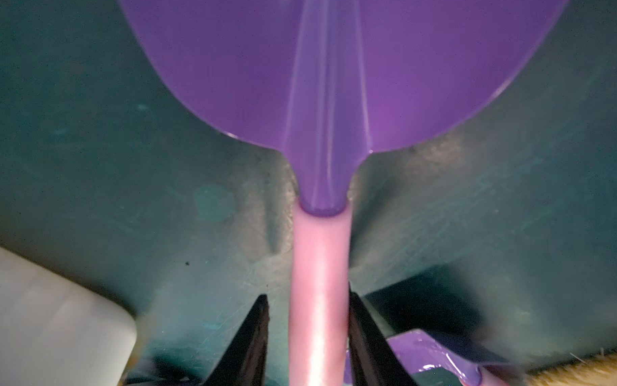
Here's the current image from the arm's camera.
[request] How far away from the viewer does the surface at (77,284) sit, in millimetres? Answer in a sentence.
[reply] The depth of the surface at (77,284) is 125 mm.
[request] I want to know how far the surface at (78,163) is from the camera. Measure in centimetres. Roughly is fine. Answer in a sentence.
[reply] From where the picture was taken, the surface at (78,163) is about 7 cm away.
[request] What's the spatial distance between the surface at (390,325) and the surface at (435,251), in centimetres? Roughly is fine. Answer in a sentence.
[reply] distance from the surface at (390,325) to the surface at (435,251) is roughly 7 cm
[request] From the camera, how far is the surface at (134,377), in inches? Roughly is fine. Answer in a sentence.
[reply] Relative to the camera, the surface at (134,377) sits at a depth of 11 in.
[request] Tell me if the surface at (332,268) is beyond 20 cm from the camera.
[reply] no
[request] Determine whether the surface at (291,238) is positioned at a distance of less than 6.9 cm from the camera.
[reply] no
